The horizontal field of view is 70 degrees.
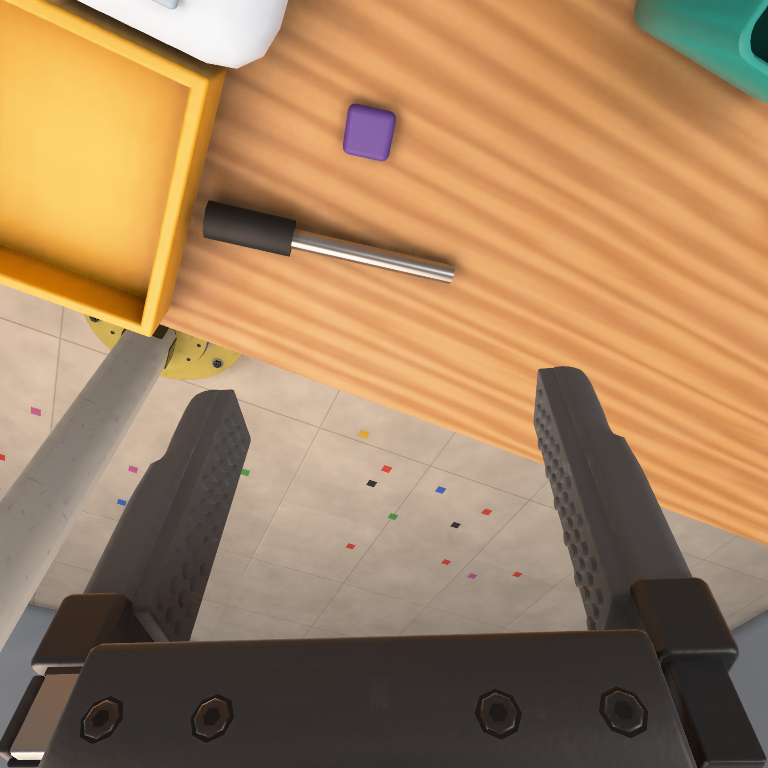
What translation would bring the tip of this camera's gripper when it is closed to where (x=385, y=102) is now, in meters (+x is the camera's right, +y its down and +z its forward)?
(0.000, -0.154, 0.161)

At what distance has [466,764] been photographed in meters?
0.055

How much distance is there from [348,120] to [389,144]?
0.98 inches

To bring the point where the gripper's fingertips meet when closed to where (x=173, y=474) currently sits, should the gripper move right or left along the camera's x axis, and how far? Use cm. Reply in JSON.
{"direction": "left", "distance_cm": 4.1}

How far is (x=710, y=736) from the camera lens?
64 mm

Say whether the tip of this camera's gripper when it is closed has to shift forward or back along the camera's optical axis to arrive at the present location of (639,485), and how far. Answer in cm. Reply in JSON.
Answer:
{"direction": "back", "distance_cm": 3.8}

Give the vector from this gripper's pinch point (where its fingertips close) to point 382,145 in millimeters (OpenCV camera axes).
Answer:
(-1, -134, 167)

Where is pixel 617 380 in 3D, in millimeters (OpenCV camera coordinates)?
(170, -3, 400)

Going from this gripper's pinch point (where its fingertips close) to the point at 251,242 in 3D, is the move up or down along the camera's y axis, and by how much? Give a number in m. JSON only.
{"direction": "up", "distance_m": 0.087}

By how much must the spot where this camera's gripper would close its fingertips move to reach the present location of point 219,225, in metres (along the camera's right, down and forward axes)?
(-0.094, -0.095, 0.182)

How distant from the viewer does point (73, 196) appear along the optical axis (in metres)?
0.319

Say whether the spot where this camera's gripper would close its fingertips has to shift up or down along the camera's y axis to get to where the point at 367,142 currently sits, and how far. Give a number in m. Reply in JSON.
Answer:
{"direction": "up", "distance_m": 0.135}

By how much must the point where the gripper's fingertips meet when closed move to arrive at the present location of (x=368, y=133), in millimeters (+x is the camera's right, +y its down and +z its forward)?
(-9, -139, 163)

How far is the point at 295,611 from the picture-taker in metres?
1.987

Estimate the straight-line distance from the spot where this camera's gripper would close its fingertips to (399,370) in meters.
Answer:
0.271

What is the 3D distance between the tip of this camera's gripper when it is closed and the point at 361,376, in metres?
0.275

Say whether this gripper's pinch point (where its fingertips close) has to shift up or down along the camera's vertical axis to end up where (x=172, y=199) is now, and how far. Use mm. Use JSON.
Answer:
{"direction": "up", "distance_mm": 103}

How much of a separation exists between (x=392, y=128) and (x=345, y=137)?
1.01 inches

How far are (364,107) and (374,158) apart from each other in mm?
26

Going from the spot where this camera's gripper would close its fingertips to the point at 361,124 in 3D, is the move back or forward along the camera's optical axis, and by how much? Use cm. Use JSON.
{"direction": "forward", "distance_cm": 16.0}
